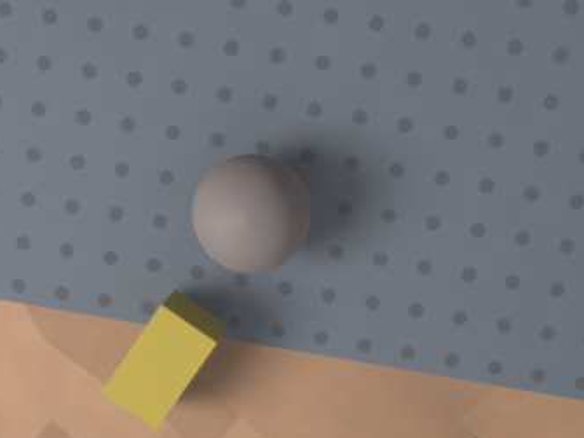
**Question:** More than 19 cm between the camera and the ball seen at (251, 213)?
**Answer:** yes

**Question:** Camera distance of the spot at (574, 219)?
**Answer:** About 29.7 cm.

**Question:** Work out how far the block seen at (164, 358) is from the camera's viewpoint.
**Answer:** That's 28.2 cm.

